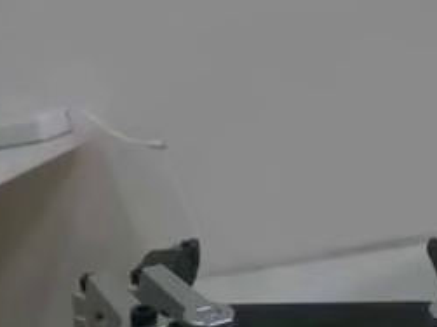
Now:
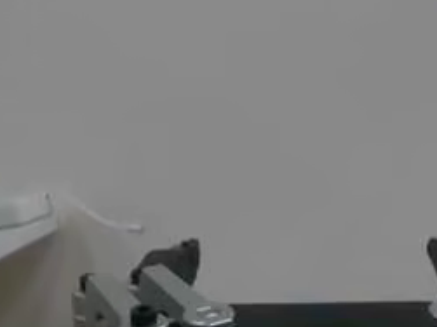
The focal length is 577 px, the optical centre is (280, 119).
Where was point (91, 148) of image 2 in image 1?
[109, 65]
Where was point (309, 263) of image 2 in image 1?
[328, 179]
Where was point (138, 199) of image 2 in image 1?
[157, 116]
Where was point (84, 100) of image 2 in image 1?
[100, 16]
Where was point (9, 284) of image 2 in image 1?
[34, 199]
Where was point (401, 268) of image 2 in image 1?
[420, 184]
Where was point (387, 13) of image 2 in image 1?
out of view
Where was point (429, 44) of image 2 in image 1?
out of view
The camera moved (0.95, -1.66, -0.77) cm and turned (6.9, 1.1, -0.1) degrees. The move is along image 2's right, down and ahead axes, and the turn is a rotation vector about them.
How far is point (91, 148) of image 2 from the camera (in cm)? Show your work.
In image 1: (109, 65)
Lens distortion: small
Without the rotation = (109, 65) rotated by (-6.9, -1.1, 0.1) degrees = (98, 134)
Shift in y = 134 - 148 = -14 px
Pixels from centre = 134 - 119 = 15 px
Depth = (focal length * move down - pixels from centre * move ahead) / shift = (577 * (-1.66) - 15 * (-0.77)) / (-14) = (-957.82 - (-11.55)) / (-14) = -946.27 / (-14) = 67.6 cm
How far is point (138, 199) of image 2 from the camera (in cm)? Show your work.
In image 1: (157, 116)
Lens distortion: small
Without the rotation = (157, 116) rotated by (-6.9, -1.1, 0.1) degrees = (144, 186)
Shift in y = 186 - 199 = -13 px
Pixels from centre = 186 - 119 = 67 px
Depth = (focal length * move down - pixels from centre * move ahead) / shift = (577 * (-1.66) - 67 * (-0.77)) / (-13) = (-957.82 - (-51.59)) / (-13) = -906.23 / (-13) = 69.7 cm
